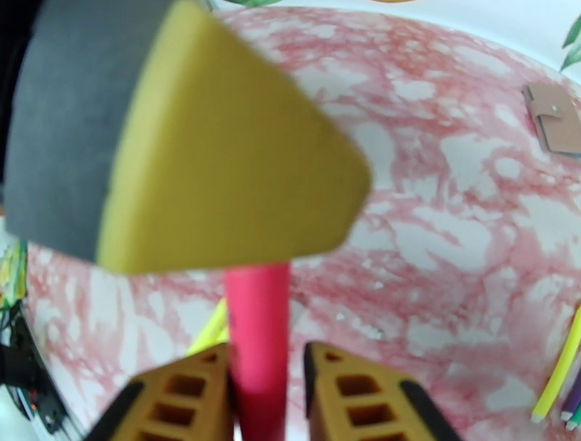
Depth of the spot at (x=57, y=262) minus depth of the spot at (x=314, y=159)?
It's 0.307 metres farther away.

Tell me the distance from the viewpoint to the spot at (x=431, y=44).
About 0.315 metres from the camera.

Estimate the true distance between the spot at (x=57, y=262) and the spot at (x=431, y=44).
The distance is about 0.604 metres.

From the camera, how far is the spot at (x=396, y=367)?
I'd estimate 0.180 metres.

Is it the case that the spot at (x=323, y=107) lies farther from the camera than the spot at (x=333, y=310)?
yes

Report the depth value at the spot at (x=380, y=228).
Depth: 0.233 metres.

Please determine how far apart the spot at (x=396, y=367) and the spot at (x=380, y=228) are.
It's about 0.112 metres.

